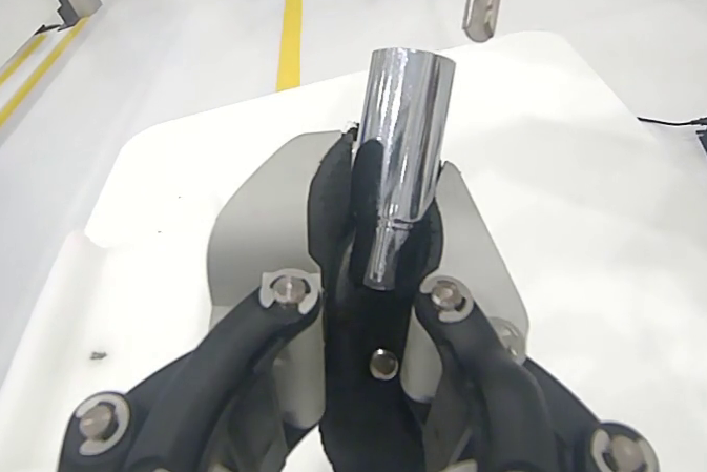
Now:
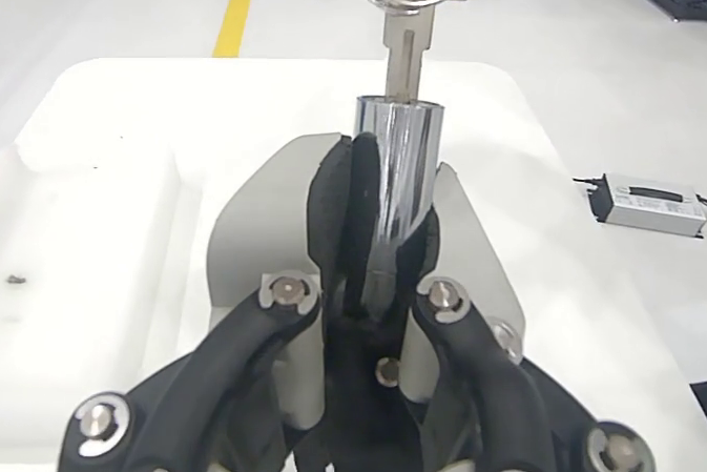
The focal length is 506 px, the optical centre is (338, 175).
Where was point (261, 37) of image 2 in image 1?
[317, 61]
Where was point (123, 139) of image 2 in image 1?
[180, 198]
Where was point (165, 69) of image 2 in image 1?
[211, 121]
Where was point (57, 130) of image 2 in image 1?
[123, 203]
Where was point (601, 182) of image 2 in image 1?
out of view
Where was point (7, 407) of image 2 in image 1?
out of view
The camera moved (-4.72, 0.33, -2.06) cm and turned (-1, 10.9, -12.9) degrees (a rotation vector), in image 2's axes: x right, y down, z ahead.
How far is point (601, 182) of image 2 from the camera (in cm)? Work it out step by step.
Match in image 1: out of view, so can't triangulate
Depth ≈ 142.4 cm
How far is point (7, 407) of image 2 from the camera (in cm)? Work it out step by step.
Match in image 1: out of view, so can't triangulate
Depth ≈ 28.8 cm
